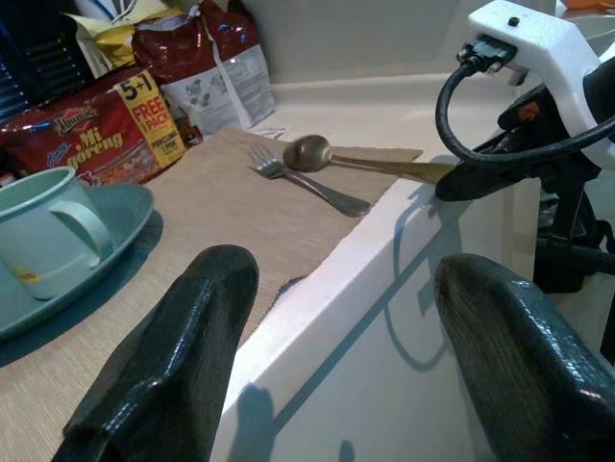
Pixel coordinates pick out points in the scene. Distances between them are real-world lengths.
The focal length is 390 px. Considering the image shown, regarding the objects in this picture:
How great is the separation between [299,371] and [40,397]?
15.6cm

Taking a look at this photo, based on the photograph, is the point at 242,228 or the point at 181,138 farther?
the point at 181,138

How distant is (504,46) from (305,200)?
0.194 meters

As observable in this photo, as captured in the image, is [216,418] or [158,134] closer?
[216,418]

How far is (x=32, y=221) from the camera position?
0.905 ft

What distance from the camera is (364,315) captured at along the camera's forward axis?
0.975 feet

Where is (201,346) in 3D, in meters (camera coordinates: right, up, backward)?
(-0.018, -0.019, -0.066)

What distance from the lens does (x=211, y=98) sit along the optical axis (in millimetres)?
529

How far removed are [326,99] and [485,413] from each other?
526mm

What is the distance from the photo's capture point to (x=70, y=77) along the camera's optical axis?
604mm

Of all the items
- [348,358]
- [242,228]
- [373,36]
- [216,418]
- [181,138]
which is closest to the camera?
[216,418]

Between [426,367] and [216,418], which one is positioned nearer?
[216,418]

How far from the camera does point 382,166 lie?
1.171ft

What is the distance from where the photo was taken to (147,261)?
0.332 metres

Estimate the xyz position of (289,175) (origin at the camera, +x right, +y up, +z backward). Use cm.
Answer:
(-2.0, 5.6, -39.1)

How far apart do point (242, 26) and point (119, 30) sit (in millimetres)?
176

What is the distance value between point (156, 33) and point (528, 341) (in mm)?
566

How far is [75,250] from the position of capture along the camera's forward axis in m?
0.297

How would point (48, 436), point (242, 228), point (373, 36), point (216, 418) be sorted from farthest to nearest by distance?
point (373, 36)
point (242, 228)
point (48, 436)
point (216, 418)

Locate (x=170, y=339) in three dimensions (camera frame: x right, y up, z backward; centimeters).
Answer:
(-2.2, -1.7, -6.3)

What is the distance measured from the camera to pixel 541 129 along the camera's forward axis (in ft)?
0.729

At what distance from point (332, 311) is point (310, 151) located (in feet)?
0.668

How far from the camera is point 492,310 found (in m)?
0.074
